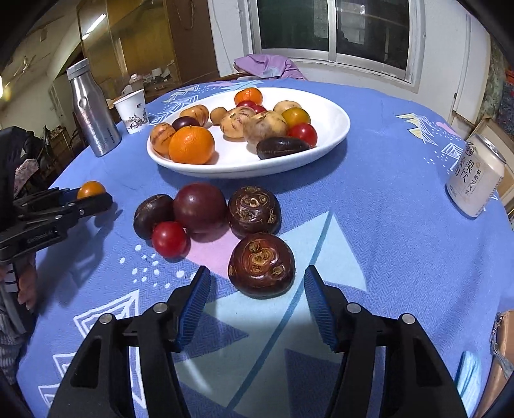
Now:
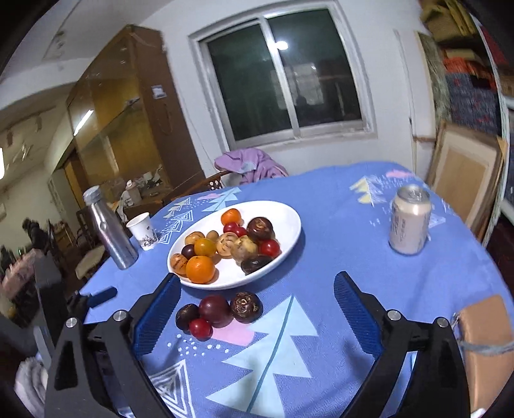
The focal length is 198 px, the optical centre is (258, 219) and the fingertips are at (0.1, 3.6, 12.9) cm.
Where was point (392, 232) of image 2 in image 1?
[458, 177]
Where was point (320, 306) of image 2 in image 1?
[370, 237]
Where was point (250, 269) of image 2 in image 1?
[272, 151]
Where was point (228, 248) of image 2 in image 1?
[240, 124]
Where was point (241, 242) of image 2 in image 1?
[263, 117]
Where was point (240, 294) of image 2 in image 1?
[248, 189]
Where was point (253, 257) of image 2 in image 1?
[280, 137]
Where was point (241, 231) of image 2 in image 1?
[262, 111]
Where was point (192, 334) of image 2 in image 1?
[155, 246]
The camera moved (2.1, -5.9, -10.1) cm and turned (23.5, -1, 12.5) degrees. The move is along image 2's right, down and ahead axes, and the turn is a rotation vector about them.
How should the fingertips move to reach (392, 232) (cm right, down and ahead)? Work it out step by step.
Match in image 1: (458, 177)
Lens distortion: too large to triangulate
Depth by eye ≈ 25.0 cm
Right of the camera ≈ 20.3 cm
Down from the camera ≈ 2.0 cm
From the fingertips = (right, down, depth) - fingertips = (20.3, 2.0, 25.0) - (0.1, 3.6, 12.9) = (20.2, -1.6, 12.1) cm
Between the fingers? no
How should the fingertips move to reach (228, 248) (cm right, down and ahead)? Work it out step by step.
Match in image 1: (240, 124)
Lens distortion: too large to triangulate
Depth by eye ≈ 32.8 cm
Right of the camera ≈ -5.1 cm
Down from the camera ≈ 4.9 cm
From the fingertips = (right, down, depth) - fingertips = (-5.1, 4.9, 32.8) - (0.1, 3.6, 12.9) = (-5.2, 1.3, 19.9) cm
Between the fingers? no
